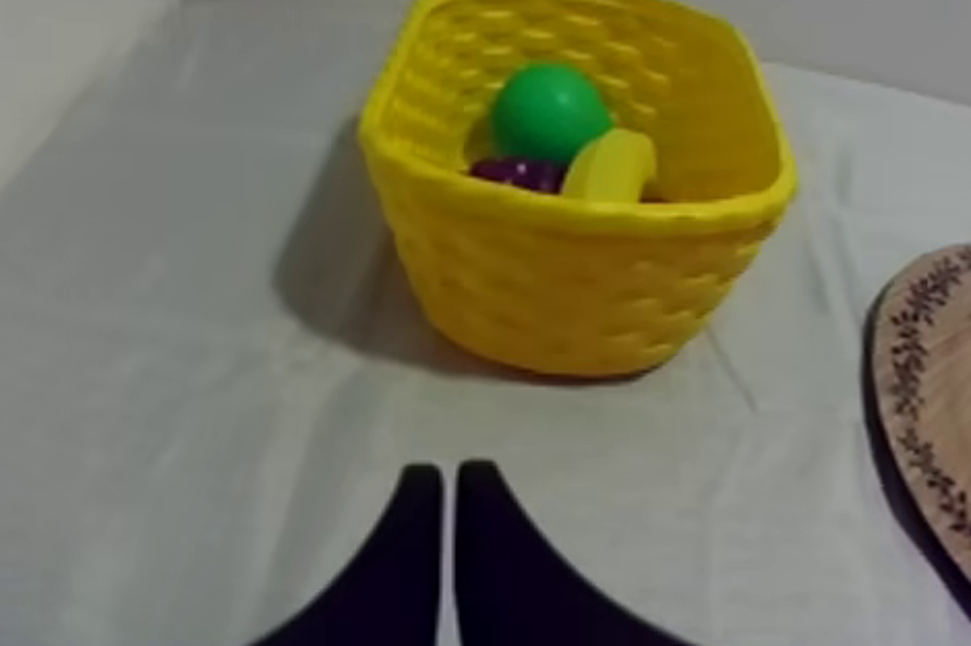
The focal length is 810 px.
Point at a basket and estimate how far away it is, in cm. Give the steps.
Location: (568, 286)
Edges: (366, 108), (760, 240)
Size in the image = √((760 - 366)² + (240 - 108)²) = 416 px
Actual size ≈ 17.0 cm
Distance from the camera = focal length × actual size / size in the image = 810 × 17.0 / 416 = 33.1 cm
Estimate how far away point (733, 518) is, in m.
0.303
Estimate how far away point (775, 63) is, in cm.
62.1
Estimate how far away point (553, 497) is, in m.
0.315
